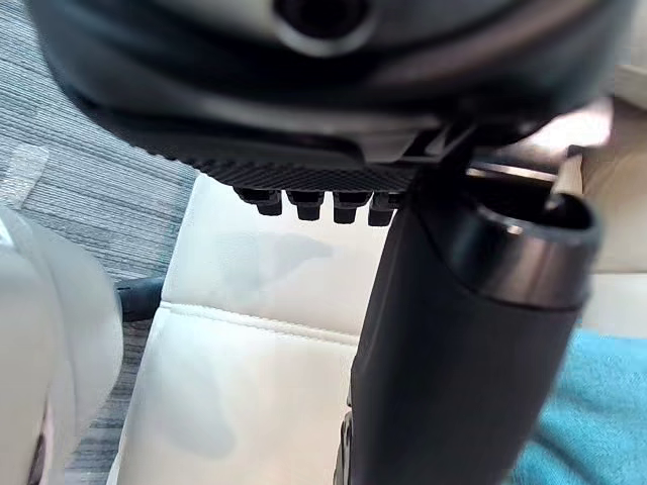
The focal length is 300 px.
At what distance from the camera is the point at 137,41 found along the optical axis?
3.7cm

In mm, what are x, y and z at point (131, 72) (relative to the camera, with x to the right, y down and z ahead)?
(-28, -25, 40)

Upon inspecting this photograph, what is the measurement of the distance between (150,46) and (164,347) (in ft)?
0.824

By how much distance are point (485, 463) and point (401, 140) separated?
0.198ft

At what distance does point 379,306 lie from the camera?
65 mm

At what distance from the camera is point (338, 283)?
0.226m

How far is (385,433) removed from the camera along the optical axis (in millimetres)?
65

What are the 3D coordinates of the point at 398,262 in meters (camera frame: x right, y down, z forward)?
(0.012, 0.001, 0.059)

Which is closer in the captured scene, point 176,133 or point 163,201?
point 176,133

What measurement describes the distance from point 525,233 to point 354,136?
0.096 ft

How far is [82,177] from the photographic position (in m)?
0.471

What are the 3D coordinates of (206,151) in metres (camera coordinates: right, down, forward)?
(-0.023, -0.019, 0.054)

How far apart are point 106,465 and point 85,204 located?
419 mm

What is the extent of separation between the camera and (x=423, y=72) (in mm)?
40

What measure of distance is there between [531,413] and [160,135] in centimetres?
8.0

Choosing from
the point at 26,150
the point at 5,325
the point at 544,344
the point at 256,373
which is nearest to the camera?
the point at 544,344

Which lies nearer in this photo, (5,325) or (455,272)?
(455,272)

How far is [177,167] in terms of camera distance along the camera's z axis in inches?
21.23

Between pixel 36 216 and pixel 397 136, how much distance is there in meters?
0.606

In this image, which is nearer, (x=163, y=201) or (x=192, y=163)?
(x=192, y=163)

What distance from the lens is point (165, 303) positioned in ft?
0.848

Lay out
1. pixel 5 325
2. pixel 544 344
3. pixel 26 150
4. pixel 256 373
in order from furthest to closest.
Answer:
pixel 26 150 > pixel 256 373 > pixel 5 325 > pixel 544 344

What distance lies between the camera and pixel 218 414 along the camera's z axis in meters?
0.202
